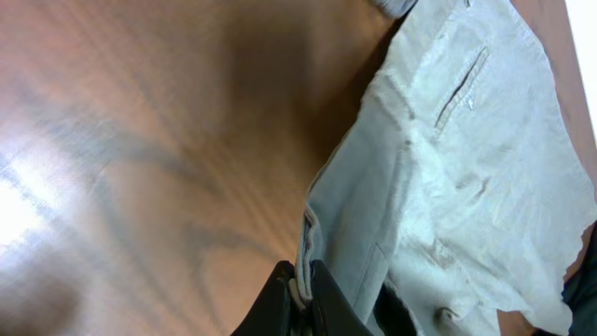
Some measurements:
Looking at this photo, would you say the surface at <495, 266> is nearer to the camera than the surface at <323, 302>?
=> no
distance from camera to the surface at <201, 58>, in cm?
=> ~20.3 centimetres
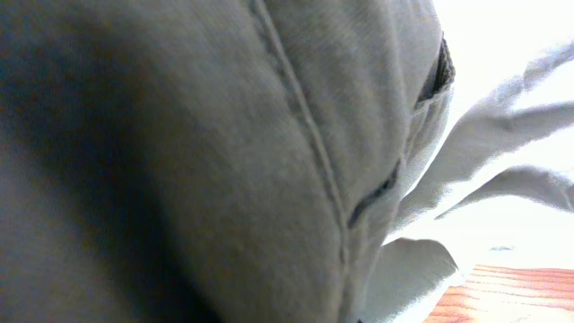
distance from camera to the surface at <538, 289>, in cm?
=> ~29.6 centimetres
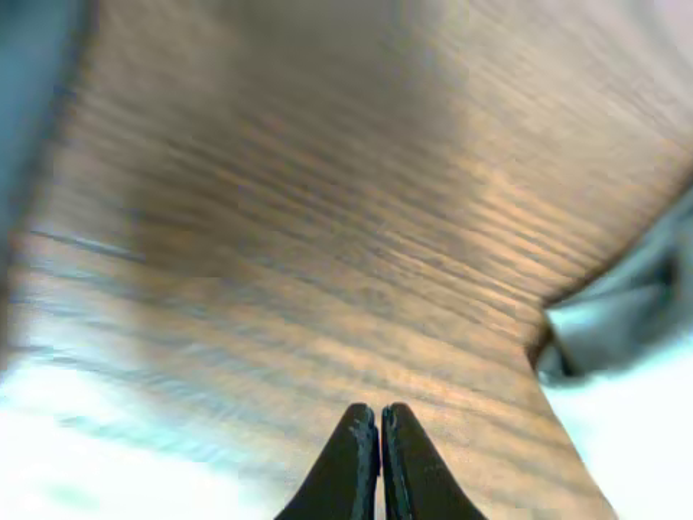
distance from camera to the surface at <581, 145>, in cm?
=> ~18.6 centimetres
